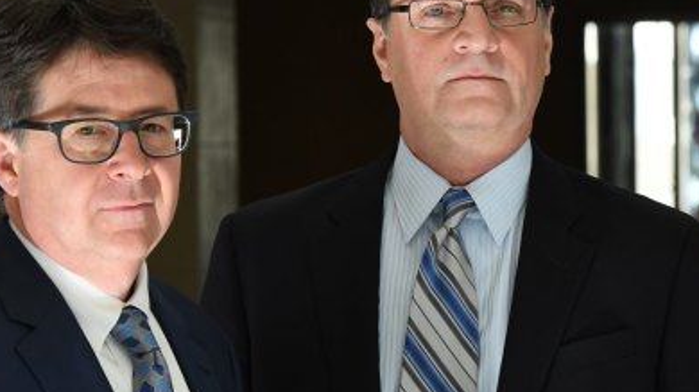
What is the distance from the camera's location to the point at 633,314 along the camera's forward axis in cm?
233

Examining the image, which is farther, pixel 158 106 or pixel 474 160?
pixel 474 160

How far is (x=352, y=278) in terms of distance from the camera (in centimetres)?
241

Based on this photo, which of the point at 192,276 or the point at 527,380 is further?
the point at 192,276

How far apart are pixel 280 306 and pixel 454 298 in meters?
0.25

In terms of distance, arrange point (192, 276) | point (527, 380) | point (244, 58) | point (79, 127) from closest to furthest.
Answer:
point (79, 127), point (527, 380), point (192, 276), point (244, 58)

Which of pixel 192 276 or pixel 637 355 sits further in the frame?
pixel 192 276

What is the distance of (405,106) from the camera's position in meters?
2.37

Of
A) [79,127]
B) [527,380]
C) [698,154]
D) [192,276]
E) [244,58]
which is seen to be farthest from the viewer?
[698,154]

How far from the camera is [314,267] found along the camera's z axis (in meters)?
2.44

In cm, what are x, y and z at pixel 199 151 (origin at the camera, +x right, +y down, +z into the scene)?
(-57, -17, 724)

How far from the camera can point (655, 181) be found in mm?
11310

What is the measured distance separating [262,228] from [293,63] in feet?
24.9

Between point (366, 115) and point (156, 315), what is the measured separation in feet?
26.4

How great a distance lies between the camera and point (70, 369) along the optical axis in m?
1.79

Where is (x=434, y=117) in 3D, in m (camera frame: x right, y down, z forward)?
(0.10, -0.10, 2.32)

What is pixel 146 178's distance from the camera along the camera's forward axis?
183cm

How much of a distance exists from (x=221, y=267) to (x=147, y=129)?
704mm

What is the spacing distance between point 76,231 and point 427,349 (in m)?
0.64

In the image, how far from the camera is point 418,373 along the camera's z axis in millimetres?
2320

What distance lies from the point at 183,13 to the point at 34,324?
5.21 metres

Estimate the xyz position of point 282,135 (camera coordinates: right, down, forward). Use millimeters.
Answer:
(-358, -324, 10049)

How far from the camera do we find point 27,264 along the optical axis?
1.84 meters
